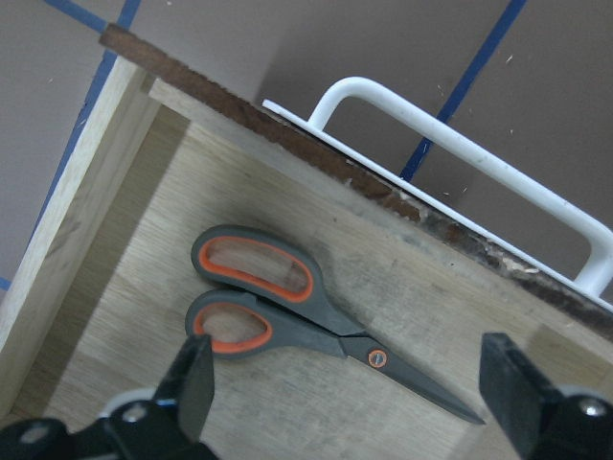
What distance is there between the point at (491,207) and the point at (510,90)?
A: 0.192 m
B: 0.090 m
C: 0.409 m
B

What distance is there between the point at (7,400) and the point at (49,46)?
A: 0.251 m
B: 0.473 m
A

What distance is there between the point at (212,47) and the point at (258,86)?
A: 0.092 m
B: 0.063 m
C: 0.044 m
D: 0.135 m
C

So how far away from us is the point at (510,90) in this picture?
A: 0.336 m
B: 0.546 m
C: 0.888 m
A

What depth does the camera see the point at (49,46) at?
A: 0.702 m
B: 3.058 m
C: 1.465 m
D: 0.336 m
D

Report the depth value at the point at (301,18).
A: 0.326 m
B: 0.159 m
A

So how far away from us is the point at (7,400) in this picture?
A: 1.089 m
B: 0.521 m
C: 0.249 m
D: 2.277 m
C

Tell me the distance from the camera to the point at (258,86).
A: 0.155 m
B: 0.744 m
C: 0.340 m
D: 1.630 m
C

